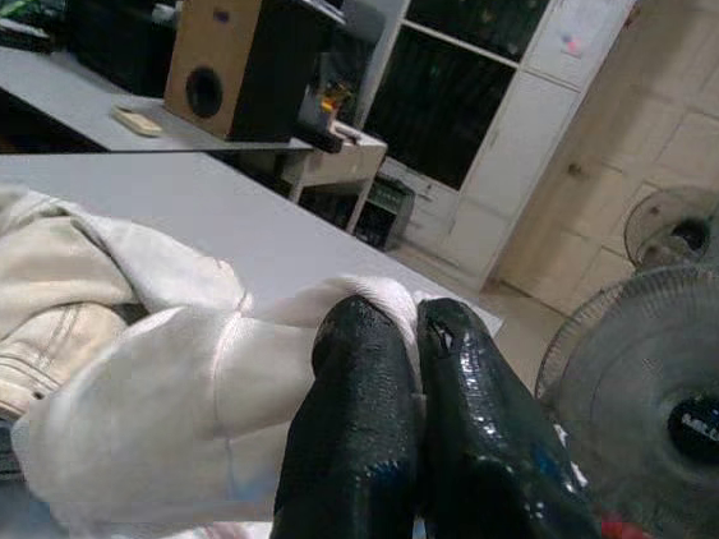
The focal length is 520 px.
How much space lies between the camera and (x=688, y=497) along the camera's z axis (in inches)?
29.34

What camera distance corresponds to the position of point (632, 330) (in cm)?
80.6

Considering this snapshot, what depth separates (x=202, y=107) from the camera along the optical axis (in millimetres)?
1174

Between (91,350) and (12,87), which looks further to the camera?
(12,87)

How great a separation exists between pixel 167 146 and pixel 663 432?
0.969 meters

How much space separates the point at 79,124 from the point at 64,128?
0.032 meters

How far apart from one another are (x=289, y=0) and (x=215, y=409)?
3.800 ft

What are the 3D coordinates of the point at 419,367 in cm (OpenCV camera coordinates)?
(0.9, 1.5, 7.7)

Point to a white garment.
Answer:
[164,405]

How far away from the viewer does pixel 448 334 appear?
79mm

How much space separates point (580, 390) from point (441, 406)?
0.874 m

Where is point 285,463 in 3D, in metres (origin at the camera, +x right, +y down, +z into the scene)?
(-0.009, 0.024, 0.064)

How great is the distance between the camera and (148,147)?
3.135 ft

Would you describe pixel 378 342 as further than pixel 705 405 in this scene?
No

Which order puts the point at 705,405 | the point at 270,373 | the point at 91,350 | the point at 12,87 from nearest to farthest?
1. the point at 270,373
2. the point at 91,350
3. the point at 705,405
4. the point at 12,87

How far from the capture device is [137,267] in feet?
1.232

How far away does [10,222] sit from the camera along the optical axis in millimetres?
356

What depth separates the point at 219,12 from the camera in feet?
3.620
